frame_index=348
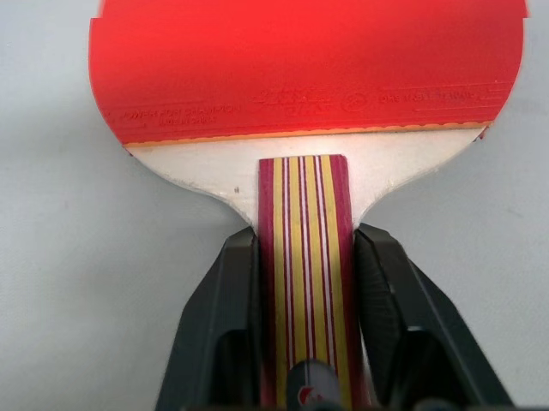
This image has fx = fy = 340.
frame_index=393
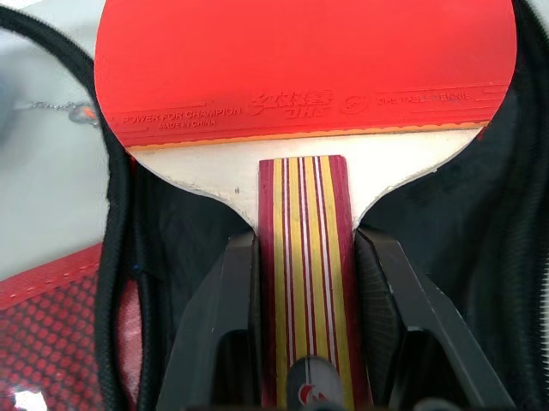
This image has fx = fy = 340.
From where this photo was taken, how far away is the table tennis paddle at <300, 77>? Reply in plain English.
Depth: 10.3 centimetres.
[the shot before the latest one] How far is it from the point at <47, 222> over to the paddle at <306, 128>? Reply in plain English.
The distance is about 8.8 centimetres.
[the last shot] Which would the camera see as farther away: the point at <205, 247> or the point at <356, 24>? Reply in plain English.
The point at <205, 247>, by depth.
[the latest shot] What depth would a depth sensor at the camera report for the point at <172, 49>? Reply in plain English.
About 10.9 centimetres from the camera.
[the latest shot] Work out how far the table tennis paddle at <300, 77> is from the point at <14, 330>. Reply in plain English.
My estimate is 13.4 centimetres.
